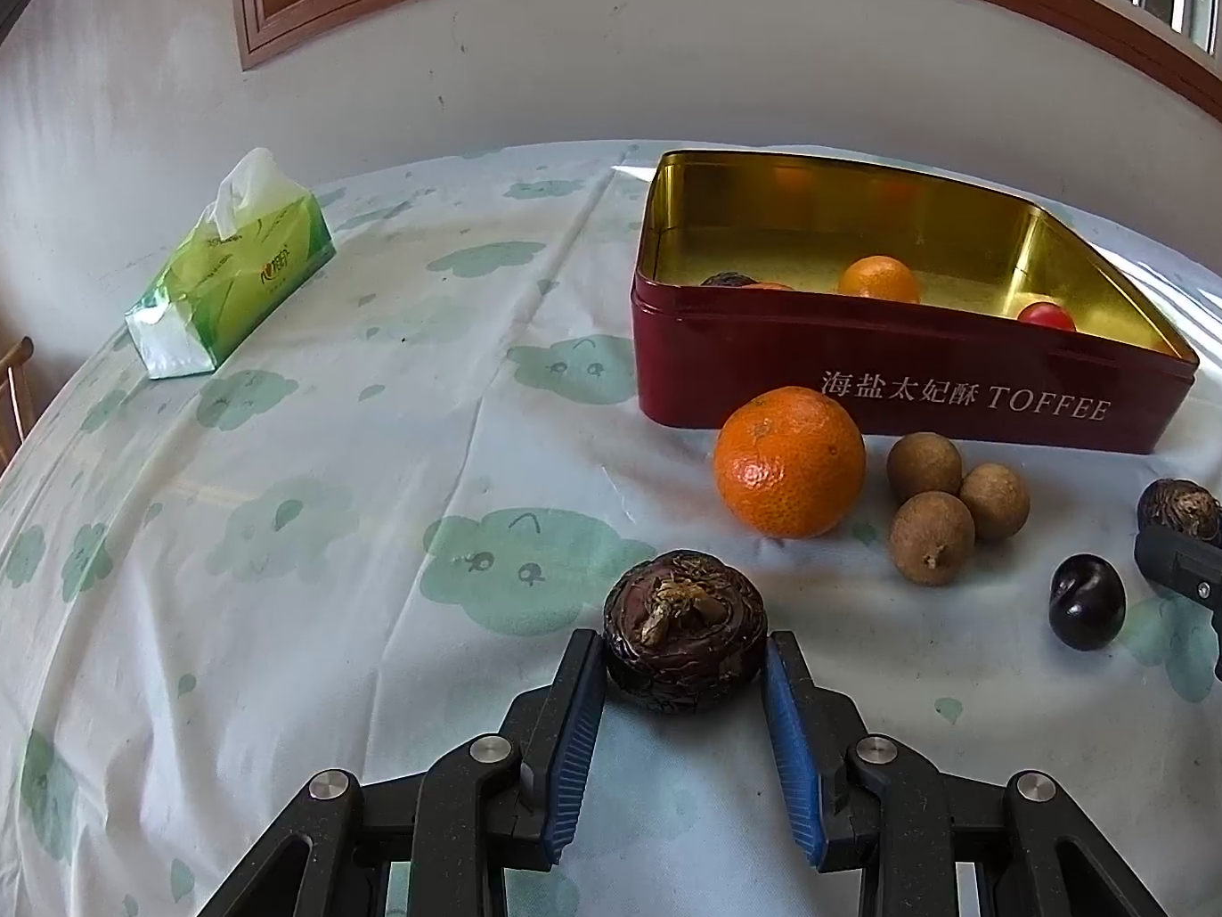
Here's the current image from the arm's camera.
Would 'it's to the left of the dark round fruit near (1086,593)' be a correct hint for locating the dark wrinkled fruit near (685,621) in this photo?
yes
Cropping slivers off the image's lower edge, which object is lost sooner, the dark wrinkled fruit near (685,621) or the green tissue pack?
the dark wrinkled fruit
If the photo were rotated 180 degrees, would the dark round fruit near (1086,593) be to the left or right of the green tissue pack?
left
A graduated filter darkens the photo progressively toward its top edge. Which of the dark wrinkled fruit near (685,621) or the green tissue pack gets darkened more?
the green tissue pack
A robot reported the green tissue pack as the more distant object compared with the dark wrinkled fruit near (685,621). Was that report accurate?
yes
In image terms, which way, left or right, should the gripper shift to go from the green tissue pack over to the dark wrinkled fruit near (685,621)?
right
